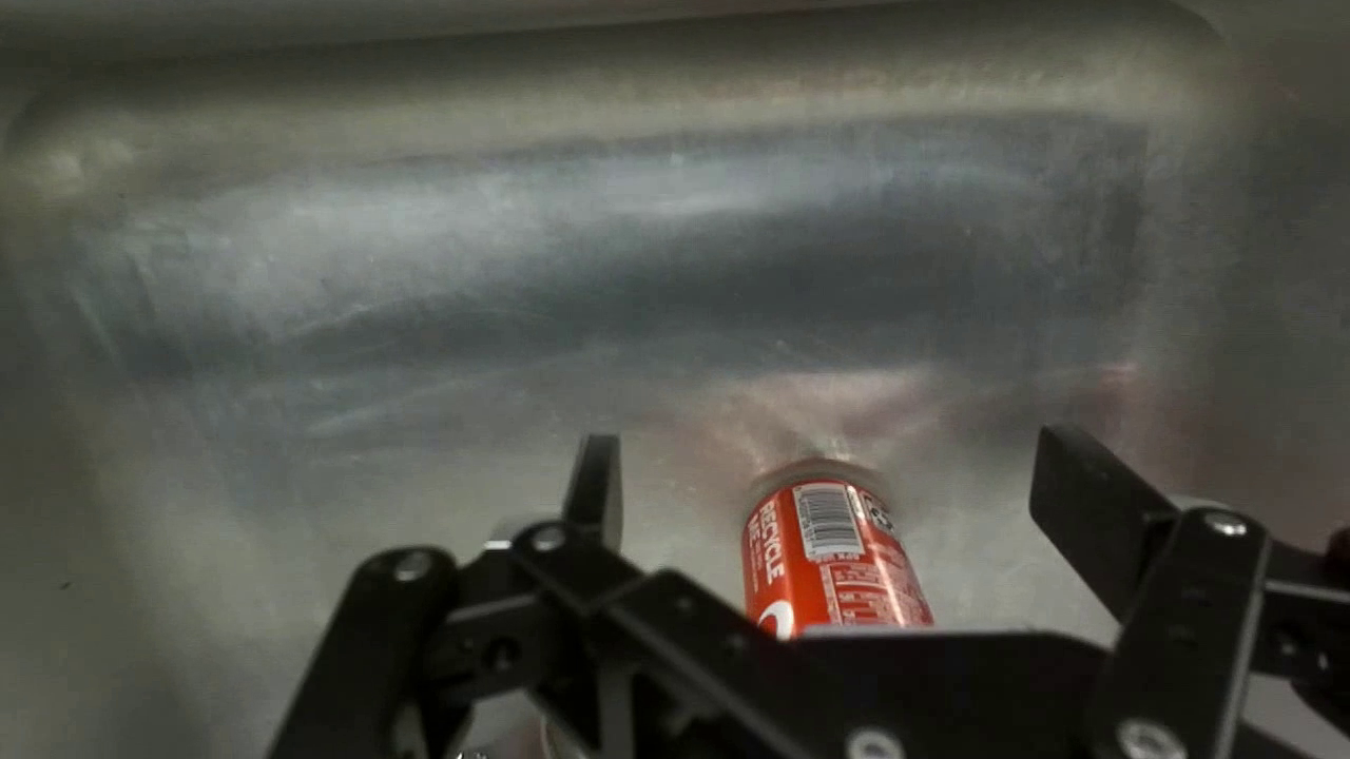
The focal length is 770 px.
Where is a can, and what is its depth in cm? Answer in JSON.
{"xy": [831, 581], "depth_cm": 22.4}
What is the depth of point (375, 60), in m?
0.216
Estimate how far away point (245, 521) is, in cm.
27.2
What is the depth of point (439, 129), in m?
0.225
